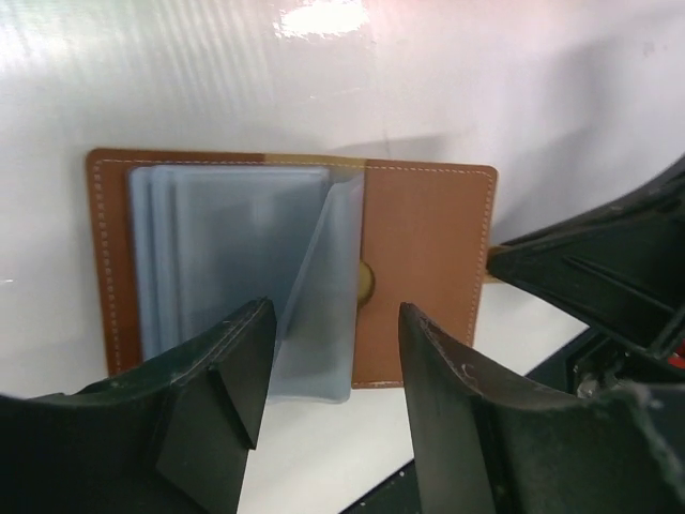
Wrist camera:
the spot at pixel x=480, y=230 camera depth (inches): 7
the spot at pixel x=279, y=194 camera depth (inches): 6
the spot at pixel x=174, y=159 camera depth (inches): 6
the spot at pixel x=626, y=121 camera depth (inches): 11
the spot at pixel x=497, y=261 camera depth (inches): 8
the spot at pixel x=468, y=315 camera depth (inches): 8
